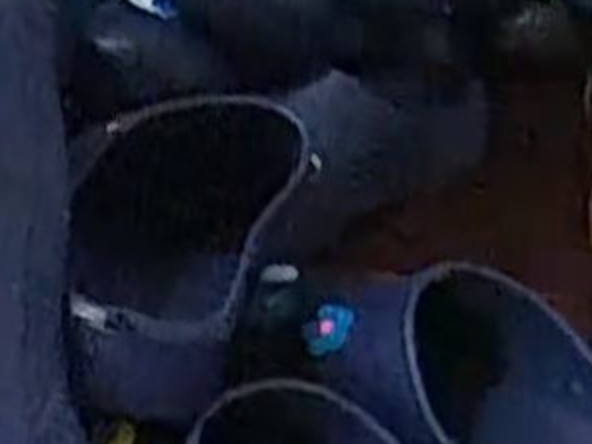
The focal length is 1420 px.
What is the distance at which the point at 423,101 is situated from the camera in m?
0.946

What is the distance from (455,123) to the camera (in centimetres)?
97.6

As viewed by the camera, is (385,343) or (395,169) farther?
(395,169)

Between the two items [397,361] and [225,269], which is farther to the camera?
[225,269]

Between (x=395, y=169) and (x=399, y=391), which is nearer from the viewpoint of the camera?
(x=399, y=391)

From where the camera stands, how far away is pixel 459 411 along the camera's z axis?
23.80 inches

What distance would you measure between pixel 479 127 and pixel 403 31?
108 mm

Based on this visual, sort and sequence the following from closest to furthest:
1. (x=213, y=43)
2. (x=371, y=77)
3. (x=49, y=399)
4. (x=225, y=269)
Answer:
1. (x=49, y=399)
2. (x=225, y=269)
3. (x=213, y=43)
4. (x=371, y=77)

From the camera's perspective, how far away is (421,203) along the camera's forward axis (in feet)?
3.122

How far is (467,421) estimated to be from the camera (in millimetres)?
604

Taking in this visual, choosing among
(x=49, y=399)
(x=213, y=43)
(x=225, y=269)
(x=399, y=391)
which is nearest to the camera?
(x=49, y=399)

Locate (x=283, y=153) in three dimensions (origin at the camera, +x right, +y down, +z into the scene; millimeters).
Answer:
(-6, -31, 651)

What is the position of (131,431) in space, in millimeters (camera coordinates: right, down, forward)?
(-64, 81, 545)

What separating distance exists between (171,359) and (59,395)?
0.047 meters

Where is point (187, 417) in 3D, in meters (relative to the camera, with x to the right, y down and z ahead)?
(-0.042, 0.075, 0.544)

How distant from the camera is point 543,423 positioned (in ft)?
2.032

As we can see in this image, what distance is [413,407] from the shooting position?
0.604m

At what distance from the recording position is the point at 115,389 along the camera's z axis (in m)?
0.539

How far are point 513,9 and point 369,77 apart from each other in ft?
0.522

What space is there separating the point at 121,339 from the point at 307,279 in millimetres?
219

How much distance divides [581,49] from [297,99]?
286 mm

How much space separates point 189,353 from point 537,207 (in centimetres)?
54.0

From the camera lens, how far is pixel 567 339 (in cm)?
65.5
